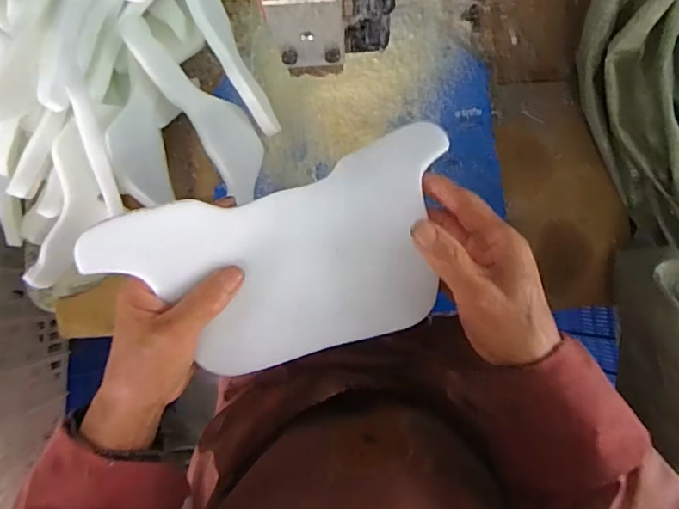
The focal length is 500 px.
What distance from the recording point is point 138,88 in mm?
473

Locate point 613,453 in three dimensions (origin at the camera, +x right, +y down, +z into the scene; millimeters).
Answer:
(175, 127, 321)

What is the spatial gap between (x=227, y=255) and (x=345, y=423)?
0.236m

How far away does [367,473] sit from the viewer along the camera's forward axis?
0.401 metres

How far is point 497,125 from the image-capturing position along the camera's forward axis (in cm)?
52.6

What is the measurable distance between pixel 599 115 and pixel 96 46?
1.526ft

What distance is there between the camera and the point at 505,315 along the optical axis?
322 millimetres

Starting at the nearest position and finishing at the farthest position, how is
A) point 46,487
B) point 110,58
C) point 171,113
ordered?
point 46,487 → point 110,58 → point 171,113

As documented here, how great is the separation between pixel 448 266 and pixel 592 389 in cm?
12.3

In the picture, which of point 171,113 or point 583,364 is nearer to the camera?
point 583,364

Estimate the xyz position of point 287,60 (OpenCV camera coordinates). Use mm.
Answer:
(-28, -104, 269)

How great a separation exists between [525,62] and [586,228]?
0.614 ft

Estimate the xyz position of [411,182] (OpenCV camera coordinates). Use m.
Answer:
(0.053, -0.053, 0.371)

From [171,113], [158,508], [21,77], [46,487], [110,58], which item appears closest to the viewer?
[46,487]

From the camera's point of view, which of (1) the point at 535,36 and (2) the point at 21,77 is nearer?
(2) the point at 21,77

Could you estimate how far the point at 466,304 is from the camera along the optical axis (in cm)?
33.3

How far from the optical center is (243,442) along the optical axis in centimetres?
51.7

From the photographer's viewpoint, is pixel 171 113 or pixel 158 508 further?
pixel 171 113

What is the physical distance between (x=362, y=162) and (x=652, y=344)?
301mm

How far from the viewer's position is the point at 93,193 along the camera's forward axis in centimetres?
45.0

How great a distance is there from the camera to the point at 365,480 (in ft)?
1.291

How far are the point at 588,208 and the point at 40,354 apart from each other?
0.739 m

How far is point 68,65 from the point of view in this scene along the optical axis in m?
0.392
